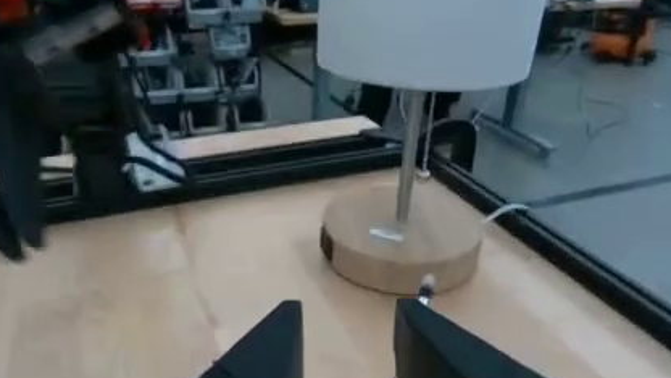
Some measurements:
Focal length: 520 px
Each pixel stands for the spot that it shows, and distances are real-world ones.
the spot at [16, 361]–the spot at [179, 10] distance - 1.79 m.
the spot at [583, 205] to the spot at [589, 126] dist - 1.05 m.
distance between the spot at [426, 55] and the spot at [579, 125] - 3.25 m.
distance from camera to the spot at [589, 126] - 3.24 m.
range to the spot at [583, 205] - 2.38 m.
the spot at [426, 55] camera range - 0.34 m.
